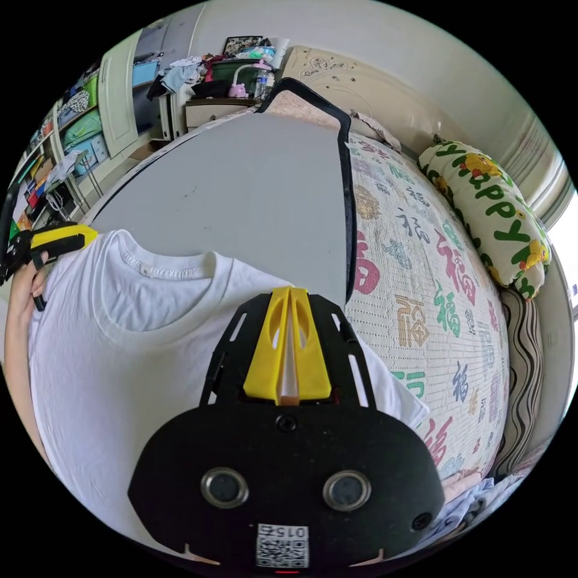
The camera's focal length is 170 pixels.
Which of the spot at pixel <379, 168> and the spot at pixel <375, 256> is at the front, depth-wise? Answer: spot at pixel <375, 256>
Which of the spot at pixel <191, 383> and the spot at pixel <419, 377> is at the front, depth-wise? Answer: spot at pixel <191, 383>
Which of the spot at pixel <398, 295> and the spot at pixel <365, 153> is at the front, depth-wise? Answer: spot at pixel <398, 295>
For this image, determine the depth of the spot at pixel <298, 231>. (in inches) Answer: 10
